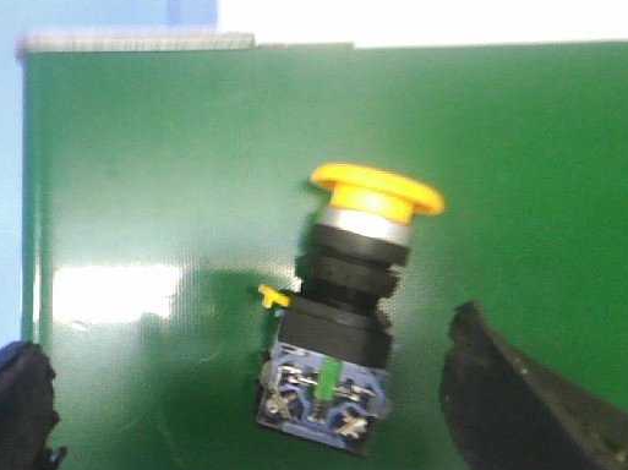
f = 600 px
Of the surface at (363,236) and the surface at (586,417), the surface at (586,417) is higher.
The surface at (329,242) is 1.7 cm above the table.
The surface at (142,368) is 0.0 cm above the table.
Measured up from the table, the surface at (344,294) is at 2.1 cm.
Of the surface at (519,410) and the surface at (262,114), the surface at (519,410) is higher.
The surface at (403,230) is 1.7 cm above the table.
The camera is 19.4 cm above the table.
